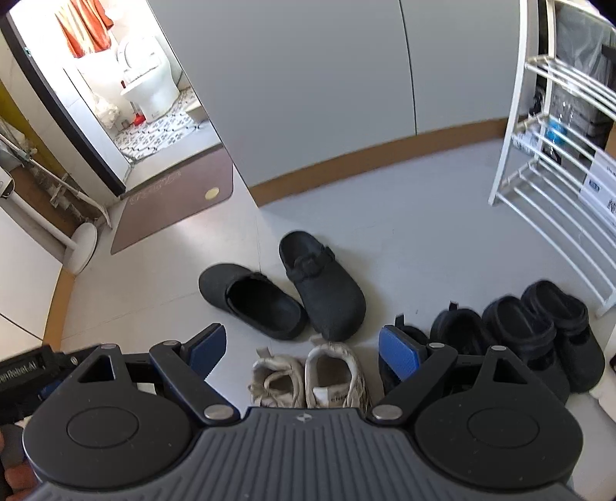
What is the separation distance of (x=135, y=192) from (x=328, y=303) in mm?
1163

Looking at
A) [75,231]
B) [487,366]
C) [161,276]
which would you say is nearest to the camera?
[487,366]

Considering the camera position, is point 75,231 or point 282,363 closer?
point 282,363

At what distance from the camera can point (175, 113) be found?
1813 millimetres

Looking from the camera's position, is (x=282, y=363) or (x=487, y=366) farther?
(x=282, y=363)

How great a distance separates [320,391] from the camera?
1.353 ft

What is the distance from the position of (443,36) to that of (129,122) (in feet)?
8.998

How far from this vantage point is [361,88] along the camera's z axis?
57.4cm

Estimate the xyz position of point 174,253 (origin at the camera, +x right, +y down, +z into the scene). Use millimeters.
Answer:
(-419, -26, 843)

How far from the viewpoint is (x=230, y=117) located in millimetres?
581

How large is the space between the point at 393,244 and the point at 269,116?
0.416 m

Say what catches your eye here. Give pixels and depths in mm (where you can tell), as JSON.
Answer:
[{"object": "white wire rack", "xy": [558, 162]}, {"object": "clogs", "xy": [327, 293], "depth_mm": 542}]

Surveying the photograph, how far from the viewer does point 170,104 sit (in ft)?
6.473

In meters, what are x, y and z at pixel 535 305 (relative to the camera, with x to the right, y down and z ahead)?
(0.435, 0.085, 0.408)

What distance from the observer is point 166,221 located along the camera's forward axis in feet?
3.121

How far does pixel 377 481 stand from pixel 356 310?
1.630 ft

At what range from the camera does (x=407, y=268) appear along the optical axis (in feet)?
1.967

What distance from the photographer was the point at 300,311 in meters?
0.576
